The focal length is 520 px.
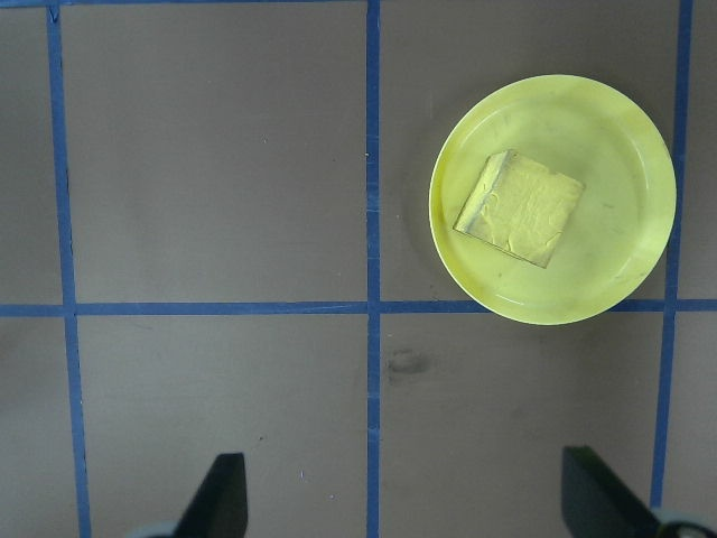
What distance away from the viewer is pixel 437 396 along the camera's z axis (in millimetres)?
424

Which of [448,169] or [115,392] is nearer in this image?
[448,169]

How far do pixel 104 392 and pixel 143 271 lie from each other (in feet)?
0.350

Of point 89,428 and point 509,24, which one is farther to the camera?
point 89,428

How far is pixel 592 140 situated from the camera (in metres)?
0.396

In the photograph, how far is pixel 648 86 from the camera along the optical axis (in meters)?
0.395

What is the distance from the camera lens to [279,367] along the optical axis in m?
0.421

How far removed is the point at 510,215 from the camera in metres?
0.349

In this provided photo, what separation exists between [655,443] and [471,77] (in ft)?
1.095

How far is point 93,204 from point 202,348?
141 millimetres

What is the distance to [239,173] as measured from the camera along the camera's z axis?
0.403 metres

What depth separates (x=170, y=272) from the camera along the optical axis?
1.351ft

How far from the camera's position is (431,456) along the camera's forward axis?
16.92 inches

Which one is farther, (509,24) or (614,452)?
(614,452)

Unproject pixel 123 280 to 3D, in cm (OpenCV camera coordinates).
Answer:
(-19.1, 1.0, 41.3)

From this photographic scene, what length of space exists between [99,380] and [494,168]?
1.155 ft

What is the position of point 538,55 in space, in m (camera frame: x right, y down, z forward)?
(0.133, -0.161, 0.392)

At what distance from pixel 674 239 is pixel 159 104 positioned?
0.415 m

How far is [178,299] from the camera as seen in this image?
0.414 metres

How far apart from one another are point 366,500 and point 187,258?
249mm

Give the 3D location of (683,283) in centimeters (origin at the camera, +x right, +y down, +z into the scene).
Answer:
(25.6, 1.2, 41.3)
